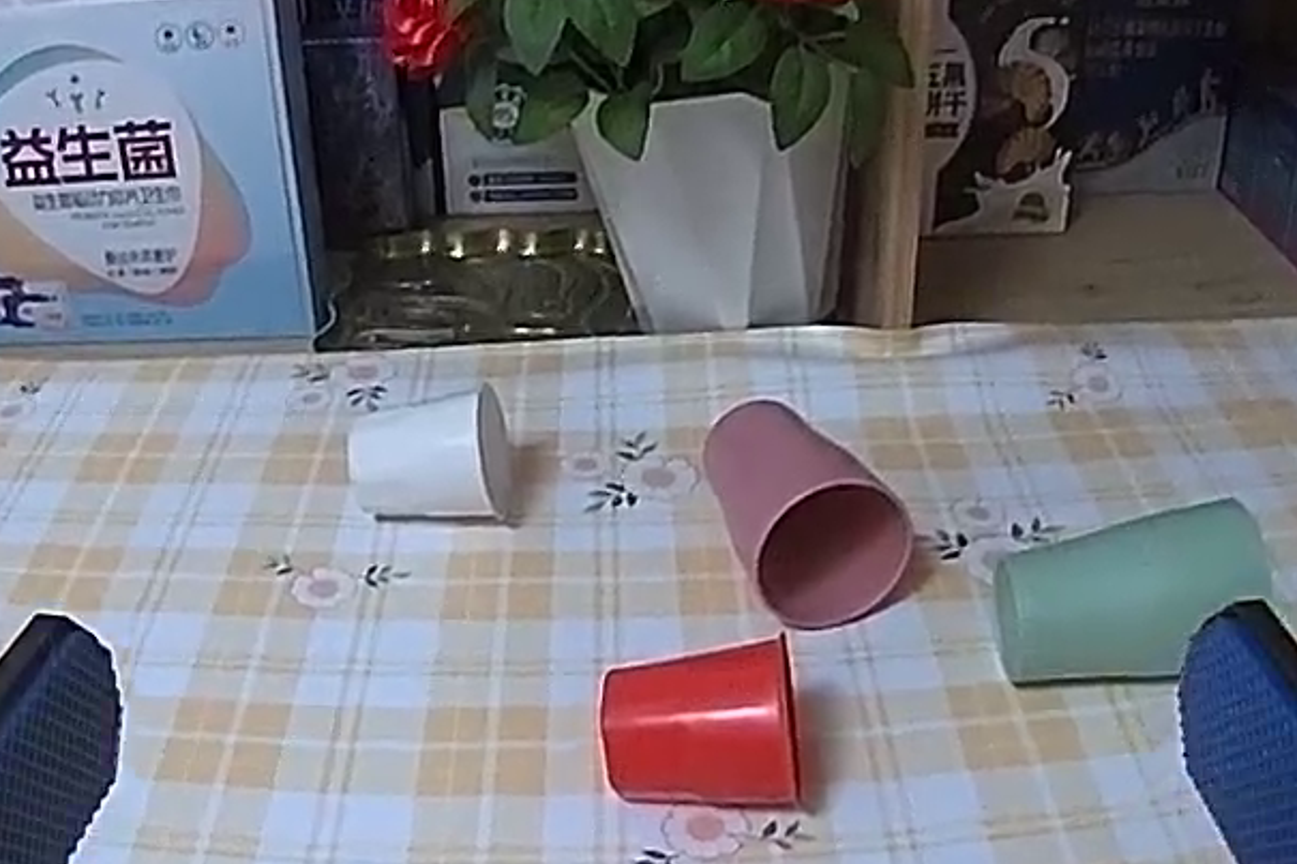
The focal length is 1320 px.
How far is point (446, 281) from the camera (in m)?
0.919
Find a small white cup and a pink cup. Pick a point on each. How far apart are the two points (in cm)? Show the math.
Small white cup: pixel (429, 455), depth ≈ 60.2 cm
Pink cup: pixel (774, 455), depth ≈ 57.0 cm
Gap across the image ≈ 15.6 cm
Depth gap = 60.2 - 57.0 = 3.2 cm
Straight-line distance = √(gap across the image² + depth gap²) = √(15.6² + 3.2²) = 15.9 cm
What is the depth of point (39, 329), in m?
0.837
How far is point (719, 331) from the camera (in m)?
0.781
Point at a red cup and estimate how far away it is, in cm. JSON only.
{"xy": [704, 725], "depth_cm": 43.5}
